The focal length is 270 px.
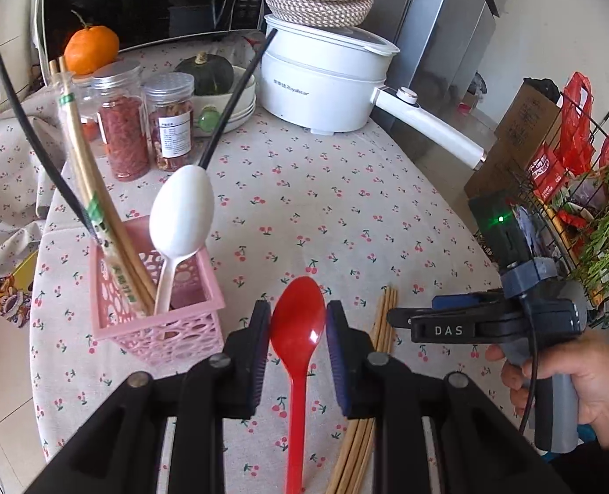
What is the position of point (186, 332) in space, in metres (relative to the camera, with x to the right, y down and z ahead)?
(-0.073, 0.054, 0.151)

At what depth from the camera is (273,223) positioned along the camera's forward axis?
11.81 inches

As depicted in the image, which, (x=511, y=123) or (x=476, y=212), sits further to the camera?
(x=511, y=123)

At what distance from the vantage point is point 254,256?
0.270 meters

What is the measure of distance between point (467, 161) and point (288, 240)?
1.018ft

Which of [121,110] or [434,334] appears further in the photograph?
[121,110]

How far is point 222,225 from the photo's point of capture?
28.2 centimetres

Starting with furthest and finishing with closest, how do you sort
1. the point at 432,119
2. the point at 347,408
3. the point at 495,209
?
the point at 432,119 → the point at 495,209 → the point at 347,408

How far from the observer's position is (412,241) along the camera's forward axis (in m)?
0.331

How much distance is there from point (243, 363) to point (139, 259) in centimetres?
11.7

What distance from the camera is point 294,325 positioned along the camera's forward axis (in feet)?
0.396

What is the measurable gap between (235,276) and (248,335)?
16.4 centimetres

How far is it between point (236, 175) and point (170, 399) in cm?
30.4

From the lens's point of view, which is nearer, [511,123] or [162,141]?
[162,141]

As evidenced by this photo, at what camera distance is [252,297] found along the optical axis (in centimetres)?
24.3

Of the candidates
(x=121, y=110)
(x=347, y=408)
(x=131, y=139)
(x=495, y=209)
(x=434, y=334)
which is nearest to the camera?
(x=347, y=408)

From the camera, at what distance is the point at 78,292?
193 mm

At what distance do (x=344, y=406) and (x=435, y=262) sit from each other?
0.296 metres

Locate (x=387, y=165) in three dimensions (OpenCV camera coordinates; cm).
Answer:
(13.9, -13.6, 42.3)

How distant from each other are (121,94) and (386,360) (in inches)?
12.49

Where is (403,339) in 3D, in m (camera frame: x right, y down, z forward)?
(0.100, 0.094, 0.247)

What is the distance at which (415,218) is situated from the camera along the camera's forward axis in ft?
1.185

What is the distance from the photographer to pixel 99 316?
0.358ft
